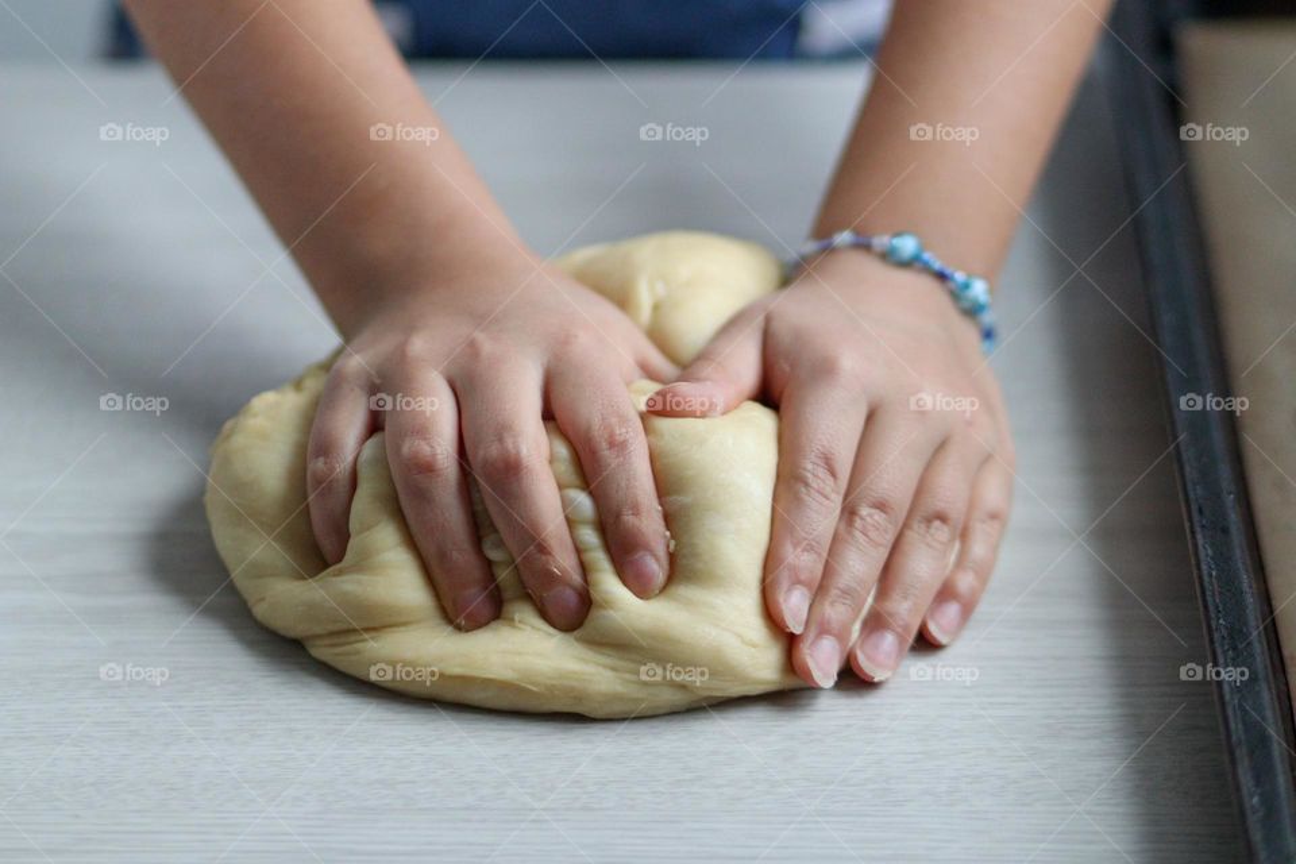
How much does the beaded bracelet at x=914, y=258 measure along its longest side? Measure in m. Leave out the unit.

0.069

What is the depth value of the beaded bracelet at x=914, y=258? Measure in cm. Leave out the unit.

69.6

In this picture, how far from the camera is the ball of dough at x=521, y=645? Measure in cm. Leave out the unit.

61.0

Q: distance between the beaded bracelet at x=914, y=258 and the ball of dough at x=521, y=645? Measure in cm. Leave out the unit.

20.1

